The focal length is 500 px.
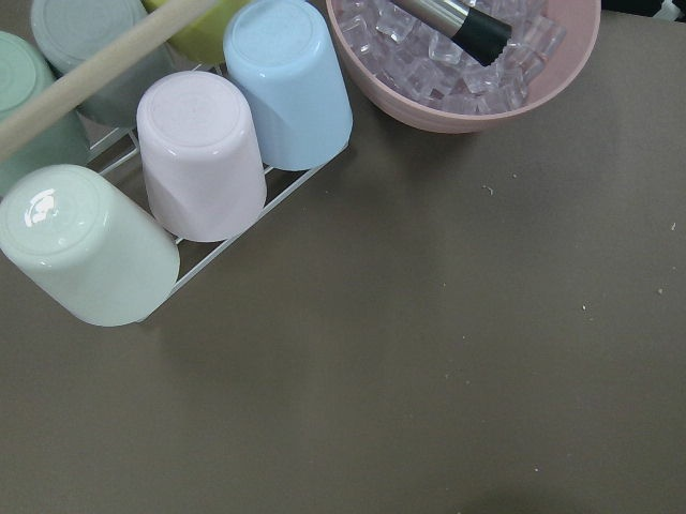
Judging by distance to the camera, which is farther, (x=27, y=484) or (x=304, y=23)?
(x=27, y=484)

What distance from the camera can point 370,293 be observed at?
0.406 meters

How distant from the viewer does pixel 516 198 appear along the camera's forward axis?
16.88 inches

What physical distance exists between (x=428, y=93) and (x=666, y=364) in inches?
11.74

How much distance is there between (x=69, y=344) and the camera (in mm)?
381

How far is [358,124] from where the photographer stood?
1.409 feet

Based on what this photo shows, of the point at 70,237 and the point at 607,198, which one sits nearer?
the point at 70,237

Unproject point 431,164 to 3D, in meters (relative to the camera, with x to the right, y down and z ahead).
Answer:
(0.075, -0.082, 0.428)

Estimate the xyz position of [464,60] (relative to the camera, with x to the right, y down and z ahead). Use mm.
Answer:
(95, -156, 389)

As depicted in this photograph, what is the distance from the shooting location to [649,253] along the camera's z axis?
429 millimetres

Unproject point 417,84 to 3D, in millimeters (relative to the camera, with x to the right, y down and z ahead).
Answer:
(57, -136, 386)

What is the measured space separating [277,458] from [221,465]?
0.137 feet

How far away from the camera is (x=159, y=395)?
0.380m

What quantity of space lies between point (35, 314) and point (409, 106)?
0.320m

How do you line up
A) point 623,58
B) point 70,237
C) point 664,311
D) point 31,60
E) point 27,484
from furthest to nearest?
1. point 623,58
2. point 664,311
3. point 27,484
4. point 31,60
5. point 70,237

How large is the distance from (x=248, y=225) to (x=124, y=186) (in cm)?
15.1

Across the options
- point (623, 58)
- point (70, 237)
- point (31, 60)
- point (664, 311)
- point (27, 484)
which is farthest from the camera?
point (623, 58)

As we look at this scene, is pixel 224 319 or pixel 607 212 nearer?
pixel 224 319

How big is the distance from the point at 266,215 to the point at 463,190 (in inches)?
6.63

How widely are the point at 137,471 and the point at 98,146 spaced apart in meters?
0.255

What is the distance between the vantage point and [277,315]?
397 millimetres

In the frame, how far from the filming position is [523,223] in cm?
42.5

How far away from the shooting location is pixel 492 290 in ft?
1.357
